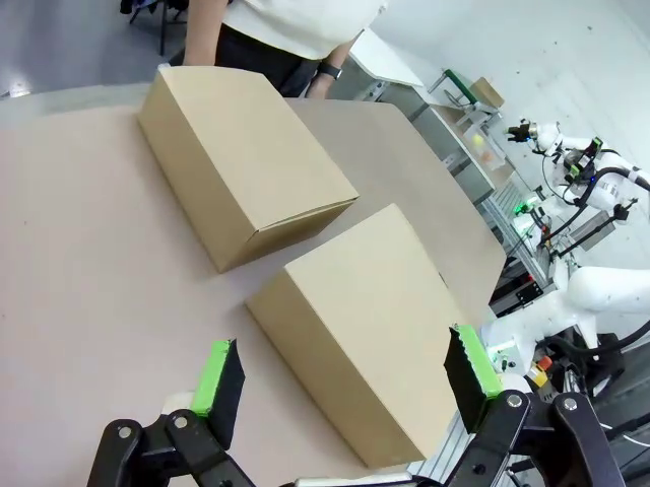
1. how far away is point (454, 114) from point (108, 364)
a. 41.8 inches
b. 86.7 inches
b
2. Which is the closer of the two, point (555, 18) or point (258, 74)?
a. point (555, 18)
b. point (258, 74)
b
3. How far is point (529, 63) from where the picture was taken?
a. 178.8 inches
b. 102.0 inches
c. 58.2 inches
b
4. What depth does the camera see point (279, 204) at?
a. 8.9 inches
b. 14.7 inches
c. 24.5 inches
b
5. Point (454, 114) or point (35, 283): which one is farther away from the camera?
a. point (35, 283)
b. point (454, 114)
b
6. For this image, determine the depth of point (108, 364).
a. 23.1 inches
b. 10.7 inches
b
